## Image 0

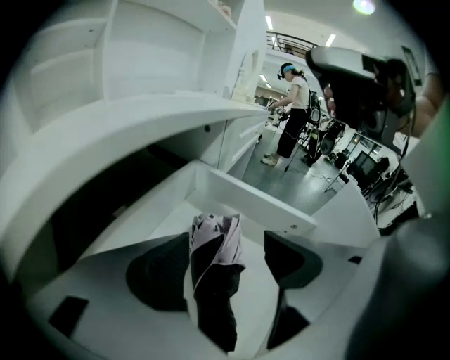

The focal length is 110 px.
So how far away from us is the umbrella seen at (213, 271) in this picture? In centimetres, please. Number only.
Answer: 9.6
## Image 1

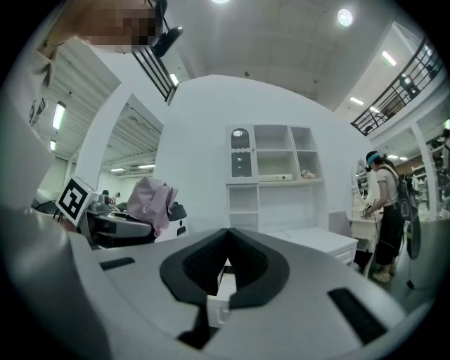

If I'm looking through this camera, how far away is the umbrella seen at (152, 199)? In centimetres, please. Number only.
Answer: 16.7
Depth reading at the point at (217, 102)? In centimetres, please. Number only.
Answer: 149.7
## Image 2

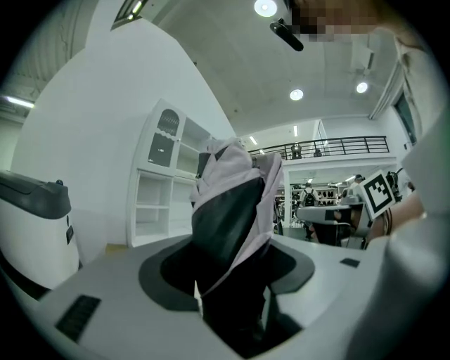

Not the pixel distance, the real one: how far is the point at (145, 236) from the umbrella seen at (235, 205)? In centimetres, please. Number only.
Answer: 92.9
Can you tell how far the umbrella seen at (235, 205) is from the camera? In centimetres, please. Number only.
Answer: 7.9
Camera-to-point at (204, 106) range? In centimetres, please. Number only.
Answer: 148.7
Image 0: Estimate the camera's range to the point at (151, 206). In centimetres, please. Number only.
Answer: 15.6
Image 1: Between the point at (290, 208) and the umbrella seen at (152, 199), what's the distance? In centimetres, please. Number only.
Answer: 123.9
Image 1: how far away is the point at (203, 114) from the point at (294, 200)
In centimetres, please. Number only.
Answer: 171.2
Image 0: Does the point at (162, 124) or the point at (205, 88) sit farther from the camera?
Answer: point at (205, 88)
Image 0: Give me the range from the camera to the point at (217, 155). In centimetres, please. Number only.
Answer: 22.8
